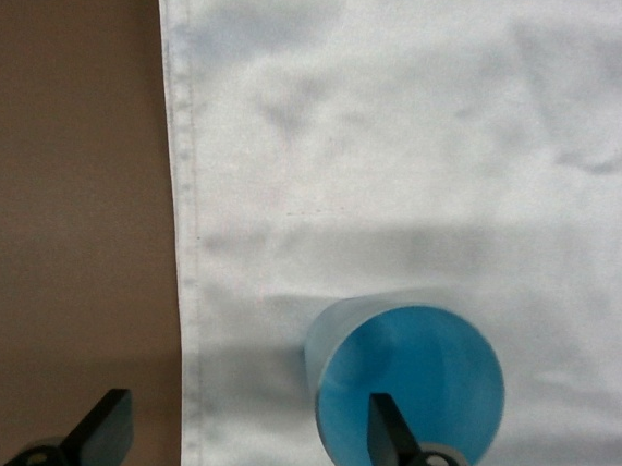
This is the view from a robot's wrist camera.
If the gripper pushed the blue cup at x=415, y=352 sideways away from itself, which way would the blue cup at x=415, y=352 slide, right or left, from the camera's view?
A) left B) right
B
If the robot turns its camera a little to the left, does the blue cup at x=415, y=352 move toward the middle of the view?
A) no B) yes
A
